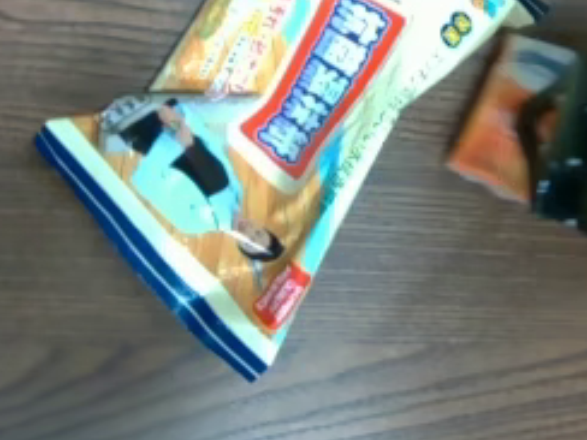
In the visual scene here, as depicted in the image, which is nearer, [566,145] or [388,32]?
[566,145]

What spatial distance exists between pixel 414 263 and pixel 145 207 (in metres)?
0.139

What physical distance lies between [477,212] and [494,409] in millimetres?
107

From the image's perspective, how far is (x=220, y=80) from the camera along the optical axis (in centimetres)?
35.5

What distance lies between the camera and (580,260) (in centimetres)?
40.9

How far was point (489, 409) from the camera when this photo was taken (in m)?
0.412

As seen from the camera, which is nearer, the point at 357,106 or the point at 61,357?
the point at 357,106

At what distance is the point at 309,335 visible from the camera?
1.297ft

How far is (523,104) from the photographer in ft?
1.165

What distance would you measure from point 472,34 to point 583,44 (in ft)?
0.244

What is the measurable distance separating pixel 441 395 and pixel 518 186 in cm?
11.8

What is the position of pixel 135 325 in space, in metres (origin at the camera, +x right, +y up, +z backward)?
(-0.073, -0.050, -0.385)

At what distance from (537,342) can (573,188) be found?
0.148 meters

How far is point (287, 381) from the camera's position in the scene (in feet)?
1.302

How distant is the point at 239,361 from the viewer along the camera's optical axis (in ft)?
1.167

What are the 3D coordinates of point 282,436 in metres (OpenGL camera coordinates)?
(-0.004, -0.109, -0.400)

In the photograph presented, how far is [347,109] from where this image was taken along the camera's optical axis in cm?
35.1

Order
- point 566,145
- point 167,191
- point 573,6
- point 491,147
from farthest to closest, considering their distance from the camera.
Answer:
point 573,6
point 491,147
point 167,191
point 566,145

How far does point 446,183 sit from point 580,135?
0.387ft

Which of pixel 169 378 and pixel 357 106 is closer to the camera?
pixel 357 106

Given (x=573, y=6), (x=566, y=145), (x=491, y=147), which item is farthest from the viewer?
(x=573, y=6)

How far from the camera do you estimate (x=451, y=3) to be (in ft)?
1.164

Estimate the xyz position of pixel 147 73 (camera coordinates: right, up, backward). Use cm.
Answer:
(-6.6, 6.9, -37.2)
